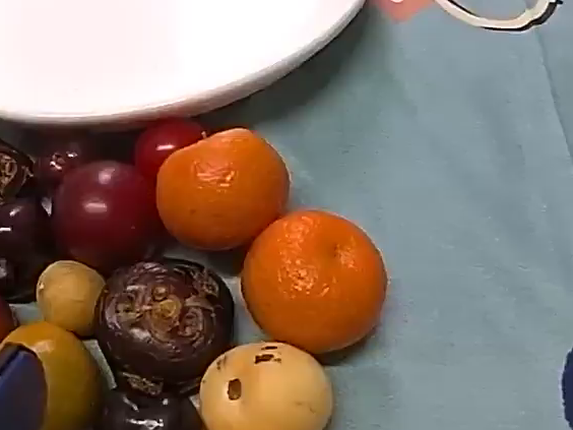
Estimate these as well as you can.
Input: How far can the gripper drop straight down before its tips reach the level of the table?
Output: 7.2 centimeters
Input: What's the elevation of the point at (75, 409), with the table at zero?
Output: 2.0 centimeters
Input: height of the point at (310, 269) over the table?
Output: 3.0 centimeters
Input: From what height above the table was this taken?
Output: 19.6 centimeters
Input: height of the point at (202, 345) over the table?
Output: 1.5 centimeters
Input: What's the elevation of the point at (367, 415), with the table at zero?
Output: 0.0 centimeters
